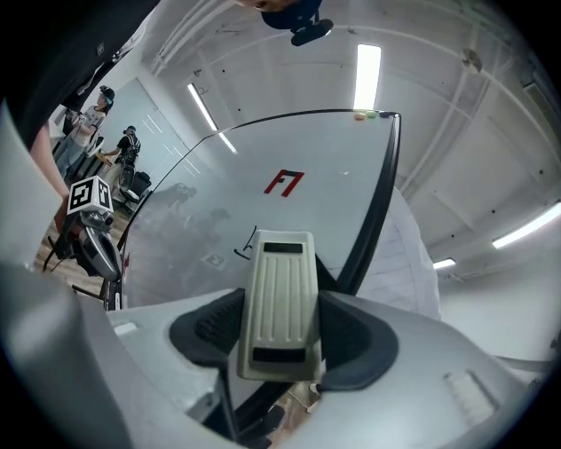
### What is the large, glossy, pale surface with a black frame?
A whiteboard

### What is the Euclidean distance between the eraser at pixel 281,304 and the point at 361,181?
Approximately 183 mm

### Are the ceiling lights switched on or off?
Switched on

### Which one is closer to the lens, the eraser at pixel 281,304 or the point at 193,237, in this image?
The eraser at pixel 281,304

### Find out if the point at 288,126 is farther than 700 mm from the camera
True or false?
False

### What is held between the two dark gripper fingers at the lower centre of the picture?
A whiteboard eraser

### Distance of the point at 279,334 from the lens?
Approximately 74 mm

